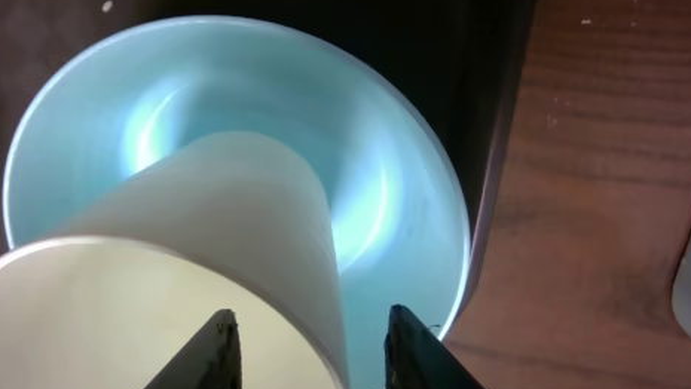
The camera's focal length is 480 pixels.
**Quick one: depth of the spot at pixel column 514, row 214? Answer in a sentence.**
Seen from the camera, the spot at pixel column 514, row 214 lies at a depth of 6.7 in.

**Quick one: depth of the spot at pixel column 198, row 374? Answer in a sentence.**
Seen from the camera, the spot at pixel column 198, row 374 lies at a depth of 2.6 in.

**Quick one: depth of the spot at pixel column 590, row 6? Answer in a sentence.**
Seen from the camera, the spot at pixel column 590, row 6 lies at a depth of 5.6 in.

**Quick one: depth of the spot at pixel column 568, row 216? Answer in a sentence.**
Seen from the camera, the spot at pixel column 568, row 216 lies at a depth of 6.7 in.

